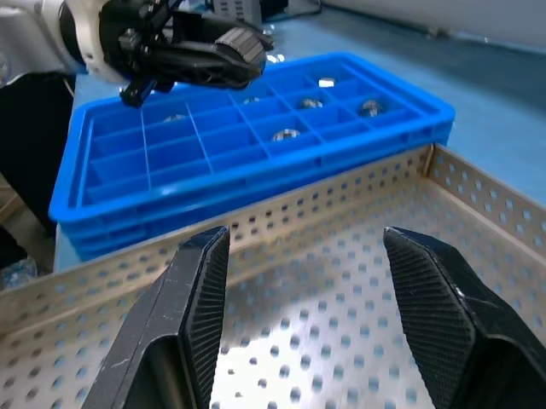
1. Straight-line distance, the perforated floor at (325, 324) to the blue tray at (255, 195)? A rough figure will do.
approximately 112 mm
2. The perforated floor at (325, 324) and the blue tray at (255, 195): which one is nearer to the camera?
the perforated floor
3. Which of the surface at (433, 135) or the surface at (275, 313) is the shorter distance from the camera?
the surface at (275, 313)
